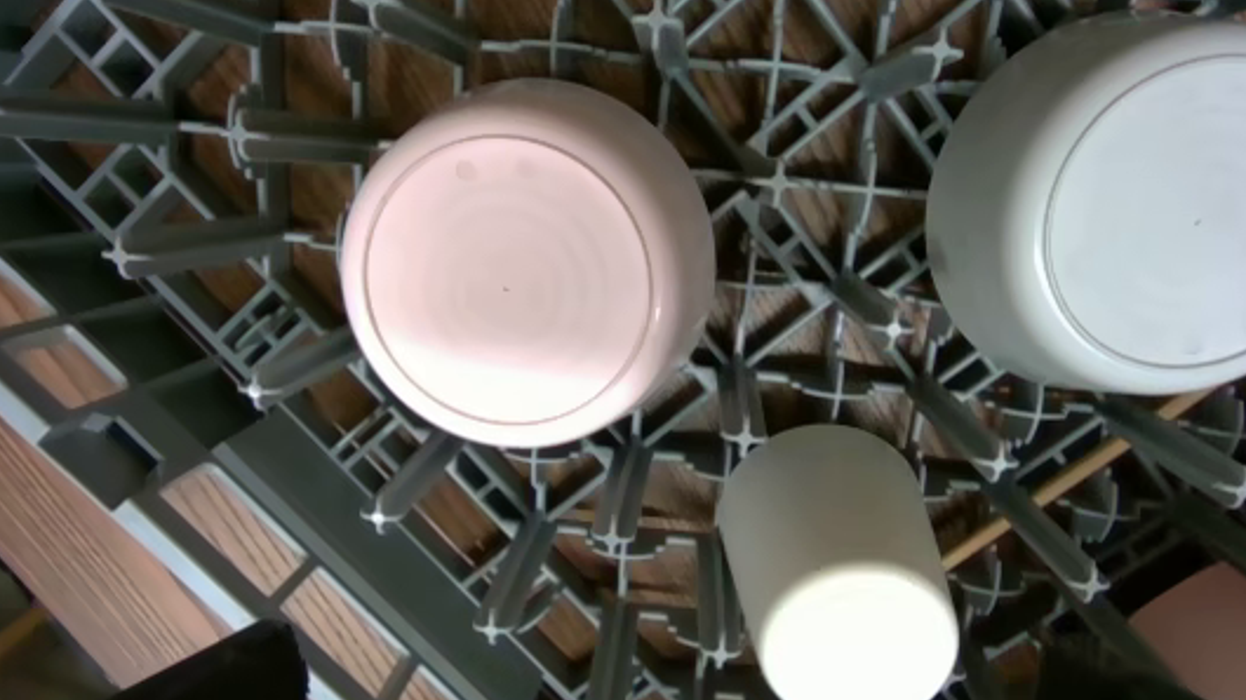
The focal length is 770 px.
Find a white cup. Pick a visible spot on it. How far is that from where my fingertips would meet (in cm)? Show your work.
Where the fingertips would meet: pixel (665, 664), depth ≈ 9.5 cm
White cup: pixel (828, 541), depth ≈ 21.6 cm
Forward = object depth − fingertip depth = 21.6 − 9.5 = 12.1 cm
Right of the fingertips ≈ 4.5 cm
Down from the fingertips ≈ 0.8 cm
Distance = √(forward² + right² + down²) = √(12.1² + 4.5² + 0.8²) = 12.9 cm
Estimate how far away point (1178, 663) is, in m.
0.26
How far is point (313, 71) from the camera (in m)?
0.28
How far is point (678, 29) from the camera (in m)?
0.23
